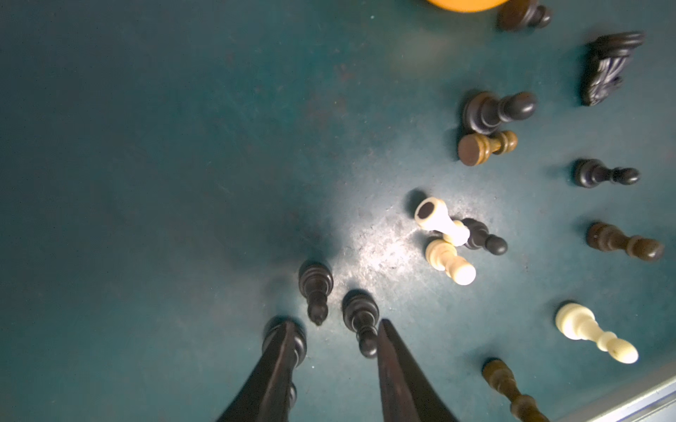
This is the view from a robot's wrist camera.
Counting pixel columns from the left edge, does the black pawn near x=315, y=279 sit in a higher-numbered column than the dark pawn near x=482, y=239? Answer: No.
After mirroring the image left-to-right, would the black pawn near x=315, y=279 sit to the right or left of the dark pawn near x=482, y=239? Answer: Right.
